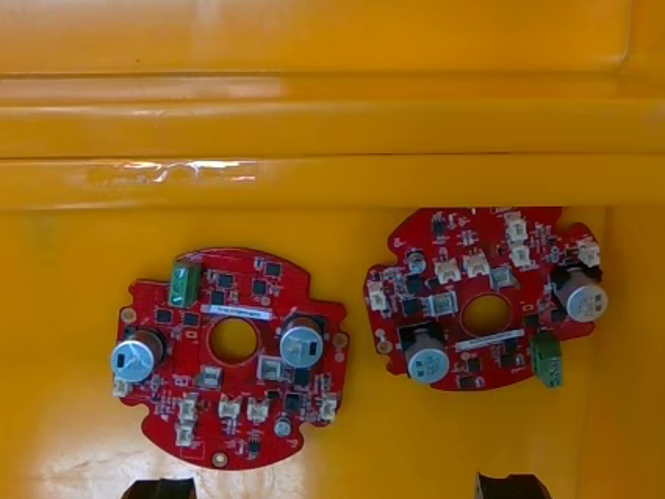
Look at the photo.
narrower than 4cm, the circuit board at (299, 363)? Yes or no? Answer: No
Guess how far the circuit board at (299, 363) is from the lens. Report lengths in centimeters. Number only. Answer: 22.8
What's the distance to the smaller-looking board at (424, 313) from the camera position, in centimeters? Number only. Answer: 24.1
